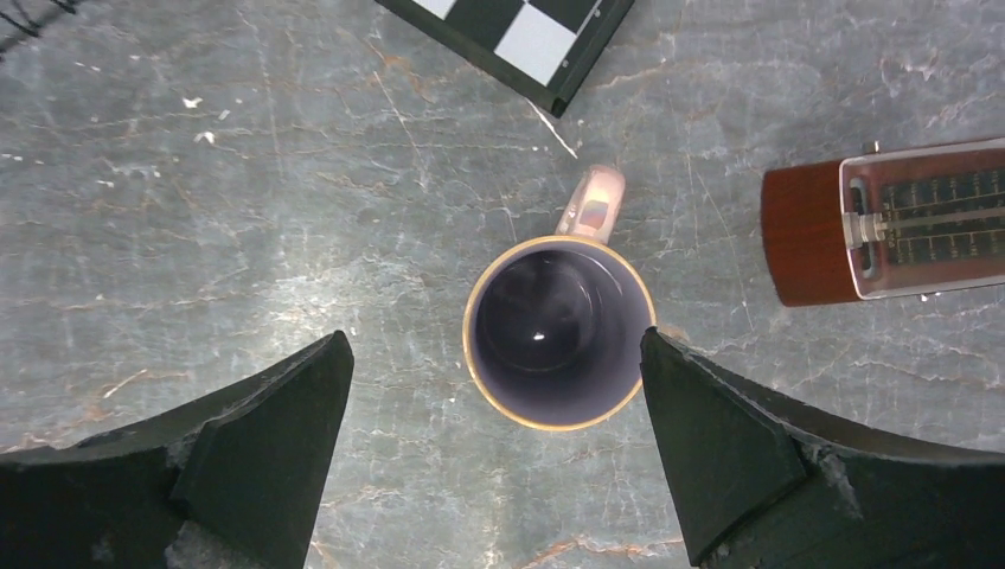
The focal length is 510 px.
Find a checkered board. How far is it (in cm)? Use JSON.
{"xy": [532, 40], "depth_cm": 30.0}
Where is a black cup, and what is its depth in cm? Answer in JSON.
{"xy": [559, 314], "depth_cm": 34.0}
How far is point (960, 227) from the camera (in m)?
0.23
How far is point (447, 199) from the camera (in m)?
0.34
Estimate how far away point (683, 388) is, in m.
0.12
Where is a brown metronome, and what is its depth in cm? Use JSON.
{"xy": [884, 219], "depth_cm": 26.5}
